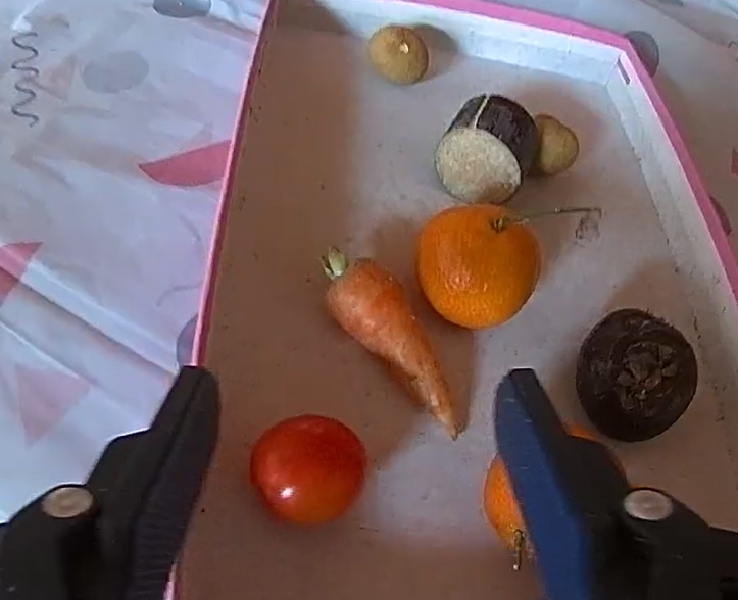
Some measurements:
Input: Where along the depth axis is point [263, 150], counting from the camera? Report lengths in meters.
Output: 0.234 m
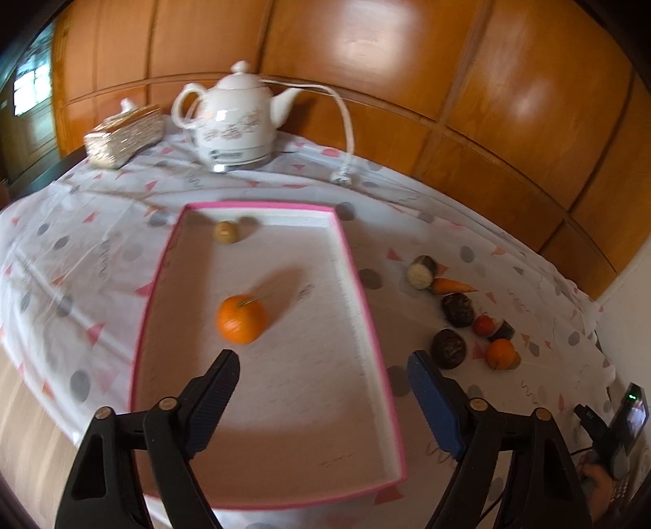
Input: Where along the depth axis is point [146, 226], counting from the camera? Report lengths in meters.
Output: 0.249 m
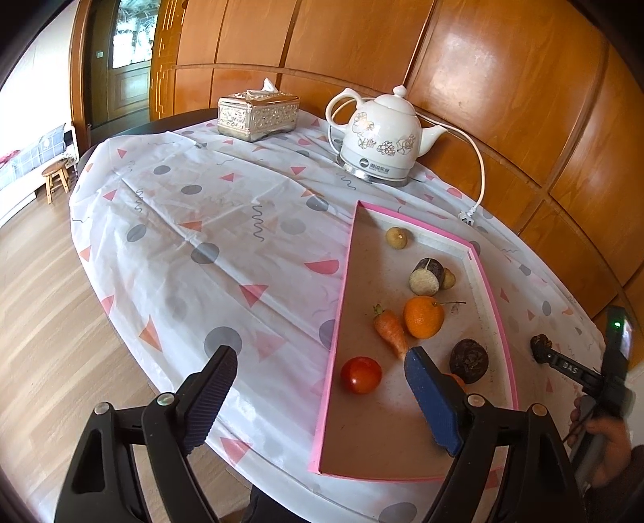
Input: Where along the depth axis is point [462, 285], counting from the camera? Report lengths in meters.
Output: 0.290 m
